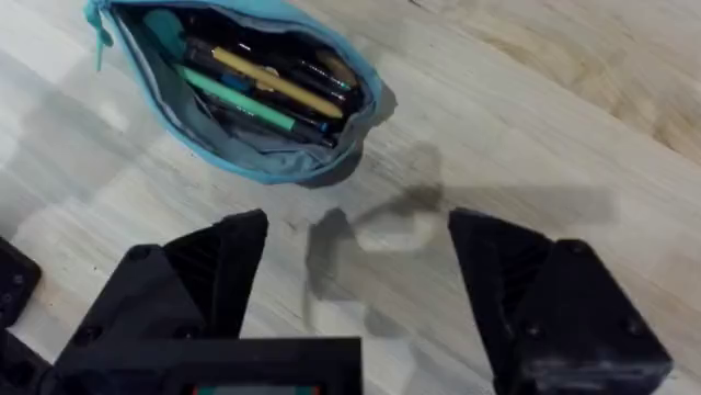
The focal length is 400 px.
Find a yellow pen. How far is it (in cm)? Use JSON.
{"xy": [276, 83], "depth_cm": 31.0}
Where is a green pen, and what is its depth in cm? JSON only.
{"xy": [236, 102], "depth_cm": 30.9}
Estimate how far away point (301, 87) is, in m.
0.31
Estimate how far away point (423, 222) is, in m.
0.33
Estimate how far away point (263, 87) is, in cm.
31.5
